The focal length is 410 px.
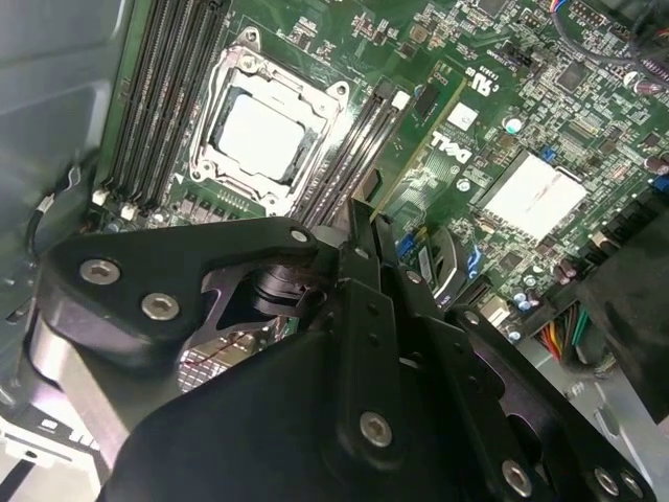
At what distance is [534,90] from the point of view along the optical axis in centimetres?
22.2

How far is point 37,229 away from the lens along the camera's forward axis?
9.70 inches

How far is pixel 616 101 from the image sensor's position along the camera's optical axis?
220mm

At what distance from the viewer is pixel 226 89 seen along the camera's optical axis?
0.233 metres

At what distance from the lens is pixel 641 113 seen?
22.2 cm

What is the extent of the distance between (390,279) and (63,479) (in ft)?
6.581

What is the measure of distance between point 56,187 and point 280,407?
25.1 cm

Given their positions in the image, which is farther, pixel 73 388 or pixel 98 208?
pixel 98 208

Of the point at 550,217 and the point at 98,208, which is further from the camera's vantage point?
the point at 98,208

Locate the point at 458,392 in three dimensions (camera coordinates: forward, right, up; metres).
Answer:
(0.079, 0.024, -0.028)

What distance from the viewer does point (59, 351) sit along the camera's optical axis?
0.227 ft

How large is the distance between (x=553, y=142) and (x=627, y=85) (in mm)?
43

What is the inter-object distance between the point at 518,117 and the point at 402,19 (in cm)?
8.2

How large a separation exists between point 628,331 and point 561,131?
11.3cm

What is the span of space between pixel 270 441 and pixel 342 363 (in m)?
0.019

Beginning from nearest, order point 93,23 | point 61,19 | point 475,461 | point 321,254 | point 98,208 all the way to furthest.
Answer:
1. point 475,461
2. point 321,254
3. point 61,19
4. point 93,23
5. point 98,208

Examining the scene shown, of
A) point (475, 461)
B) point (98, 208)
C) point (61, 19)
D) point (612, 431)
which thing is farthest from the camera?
point (98, 208)

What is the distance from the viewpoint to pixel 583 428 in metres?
0.092

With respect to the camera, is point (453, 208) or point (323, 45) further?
point (453, 208)

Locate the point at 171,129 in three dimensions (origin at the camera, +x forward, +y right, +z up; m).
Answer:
(0.254, -0.099, 0.074)

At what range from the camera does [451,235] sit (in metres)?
0.234

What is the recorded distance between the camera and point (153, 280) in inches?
2.97

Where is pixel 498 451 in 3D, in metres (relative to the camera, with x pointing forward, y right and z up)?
(0.069, 0.028, -0.034)
